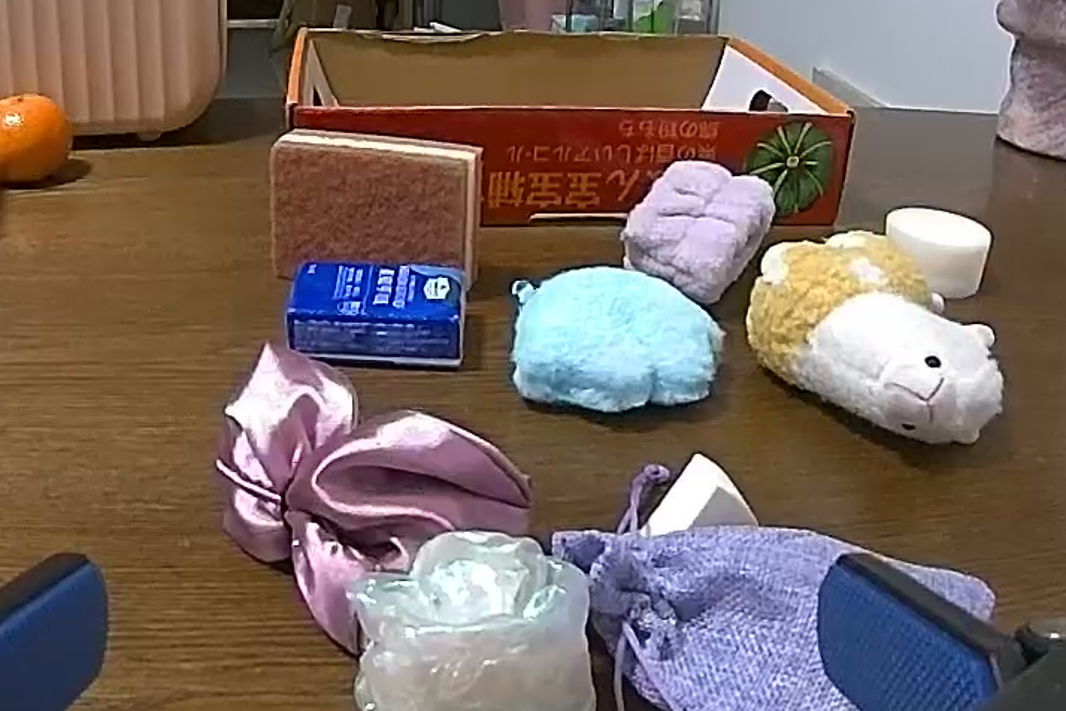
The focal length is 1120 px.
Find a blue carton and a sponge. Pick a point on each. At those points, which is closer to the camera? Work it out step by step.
Blue carton: pixel (351, 311), depth ≈ 46.6 cm
Sponge: pixel (351, 197), depth ≈ 52.8 cm
Compare the depths: 46.6 < 52.8
Closer to the camera: blue carton
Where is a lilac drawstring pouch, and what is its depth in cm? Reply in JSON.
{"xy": [708, 622], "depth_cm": 29.5}
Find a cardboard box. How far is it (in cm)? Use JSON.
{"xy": [575, 123], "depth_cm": 60.4}
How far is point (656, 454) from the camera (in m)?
0.417
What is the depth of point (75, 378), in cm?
45.5
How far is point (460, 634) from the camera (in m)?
0.246
